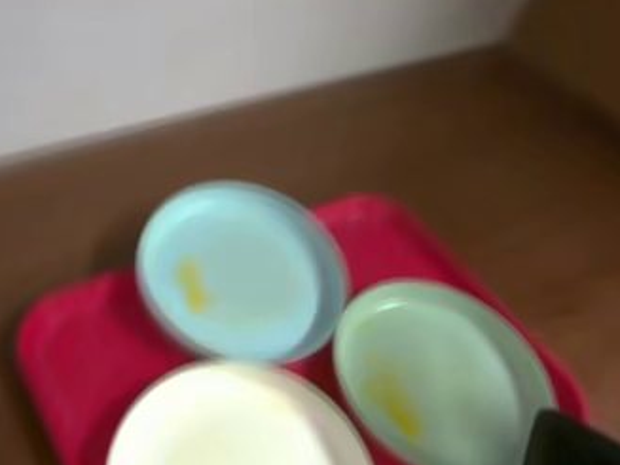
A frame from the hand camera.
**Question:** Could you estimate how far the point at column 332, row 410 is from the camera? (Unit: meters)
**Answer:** Approx. 0.486m.

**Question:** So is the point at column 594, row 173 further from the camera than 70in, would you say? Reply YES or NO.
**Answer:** NO.

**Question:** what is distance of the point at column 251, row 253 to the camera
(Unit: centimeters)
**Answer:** Approx. 58.1cm.

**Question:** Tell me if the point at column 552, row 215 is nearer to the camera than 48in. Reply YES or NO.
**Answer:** YES.

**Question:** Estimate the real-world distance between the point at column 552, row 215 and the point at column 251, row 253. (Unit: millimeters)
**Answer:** Approx. 399mm.

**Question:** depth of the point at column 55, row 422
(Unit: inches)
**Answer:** Approx. 16.4in.

